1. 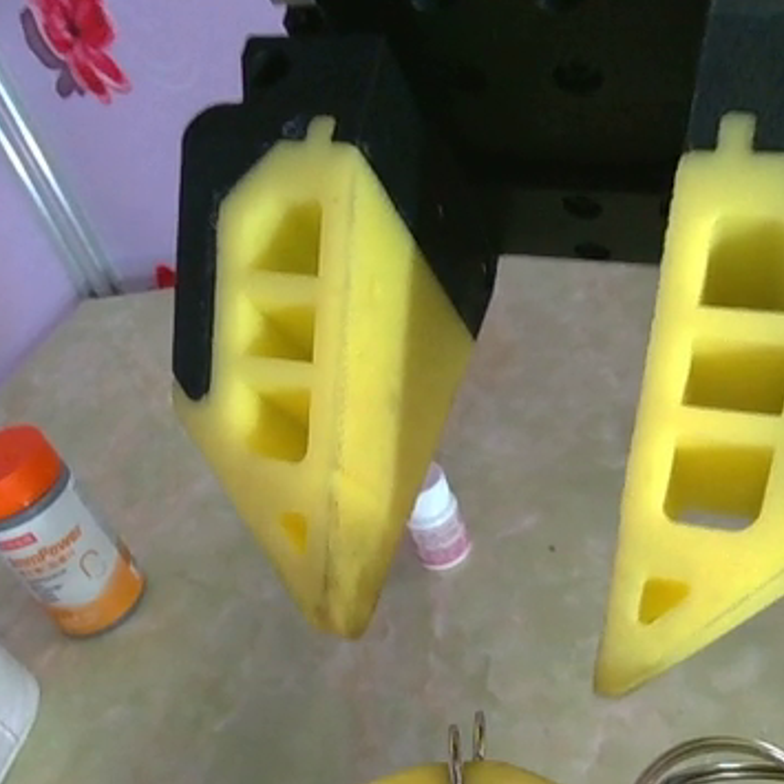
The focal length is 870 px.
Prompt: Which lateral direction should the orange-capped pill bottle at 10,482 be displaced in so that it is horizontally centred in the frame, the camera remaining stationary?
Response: right

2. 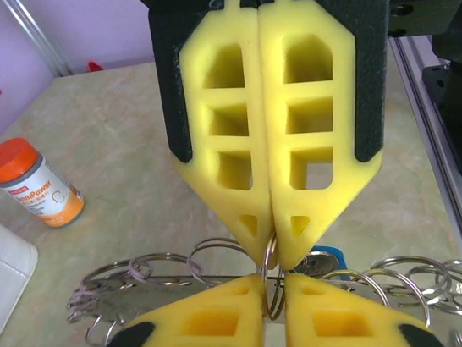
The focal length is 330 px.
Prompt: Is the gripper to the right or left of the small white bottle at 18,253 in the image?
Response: right

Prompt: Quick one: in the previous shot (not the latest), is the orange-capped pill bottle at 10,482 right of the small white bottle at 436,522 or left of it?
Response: left

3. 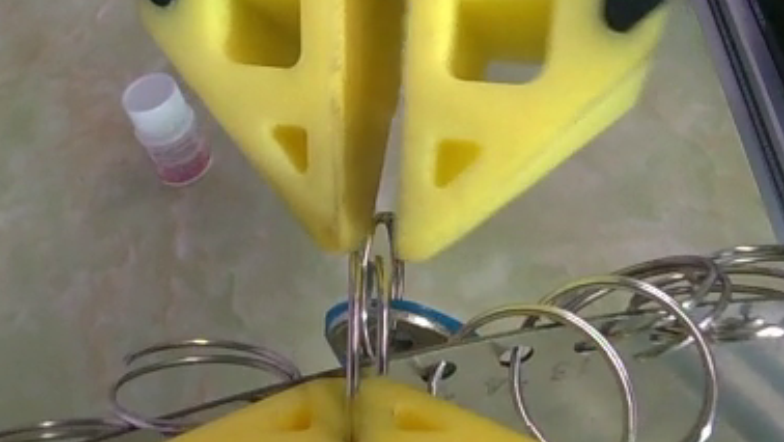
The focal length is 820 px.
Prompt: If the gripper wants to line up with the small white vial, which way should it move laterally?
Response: left

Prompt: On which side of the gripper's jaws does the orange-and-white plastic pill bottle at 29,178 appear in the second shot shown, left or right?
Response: left

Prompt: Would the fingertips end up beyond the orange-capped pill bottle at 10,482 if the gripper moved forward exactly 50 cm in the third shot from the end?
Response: Yes.

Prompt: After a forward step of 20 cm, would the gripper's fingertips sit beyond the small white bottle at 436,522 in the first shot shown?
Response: No.

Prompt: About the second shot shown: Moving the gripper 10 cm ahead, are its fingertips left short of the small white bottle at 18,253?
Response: Yes.

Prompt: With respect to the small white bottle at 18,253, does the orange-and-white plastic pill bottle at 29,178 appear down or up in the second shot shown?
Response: up

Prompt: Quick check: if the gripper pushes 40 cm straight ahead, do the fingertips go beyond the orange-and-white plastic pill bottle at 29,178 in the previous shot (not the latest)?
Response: Yes.

